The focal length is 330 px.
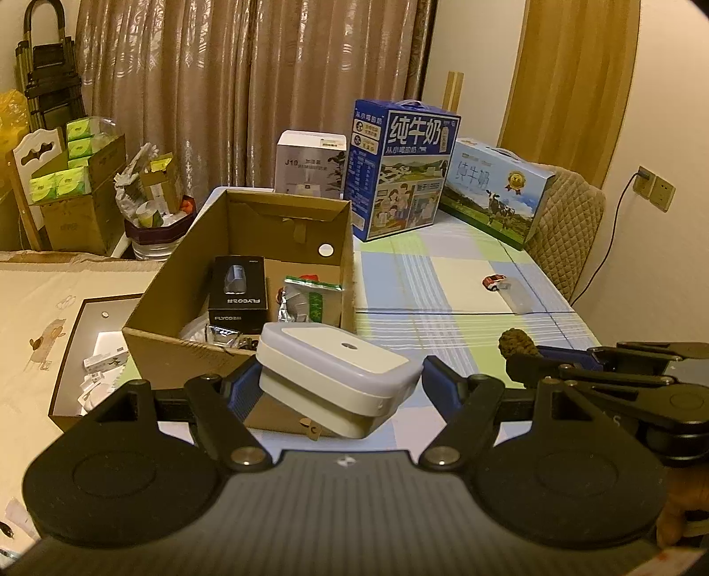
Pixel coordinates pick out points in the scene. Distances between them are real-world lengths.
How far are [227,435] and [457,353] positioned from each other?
452 millimetres

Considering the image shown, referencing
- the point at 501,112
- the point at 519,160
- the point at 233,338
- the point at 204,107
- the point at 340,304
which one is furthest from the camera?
the point at 204,107

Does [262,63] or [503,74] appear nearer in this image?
[503,74]

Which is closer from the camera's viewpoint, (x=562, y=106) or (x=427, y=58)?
(x=562, y=106)

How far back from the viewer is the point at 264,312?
42.9 cm

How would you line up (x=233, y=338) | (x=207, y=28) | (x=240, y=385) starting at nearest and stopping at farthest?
(x=240, y=385), (x=233, y=338), (x=207, y=28)

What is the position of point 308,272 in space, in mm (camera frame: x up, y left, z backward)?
(14, 66, -576)

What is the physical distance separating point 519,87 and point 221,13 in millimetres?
1378

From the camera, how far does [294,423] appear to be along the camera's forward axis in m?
0.318

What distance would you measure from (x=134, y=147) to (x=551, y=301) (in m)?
1.960

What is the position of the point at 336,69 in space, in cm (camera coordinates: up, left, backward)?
(103.2, 4.6, -138.7)

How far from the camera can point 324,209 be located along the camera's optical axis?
532mm

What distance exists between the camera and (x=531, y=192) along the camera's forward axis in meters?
0.686

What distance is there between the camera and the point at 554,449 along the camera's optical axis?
0.054 metres

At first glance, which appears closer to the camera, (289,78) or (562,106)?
(562,106)

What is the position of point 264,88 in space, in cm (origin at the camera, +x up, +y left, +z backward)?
(93.6, 40.0, -139.0)

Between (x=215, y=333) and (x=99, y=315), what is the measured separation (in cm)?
53.7

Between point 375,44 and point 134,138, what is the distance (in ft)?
4.416

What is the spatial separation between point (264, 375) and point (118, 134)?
4.972 ft

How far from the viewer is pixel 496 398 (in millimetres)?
84

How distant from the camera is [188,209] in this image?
1215mm

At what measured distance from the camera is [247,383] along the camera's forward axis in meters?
0.117

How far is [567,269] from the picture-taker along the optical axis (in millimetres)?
1020
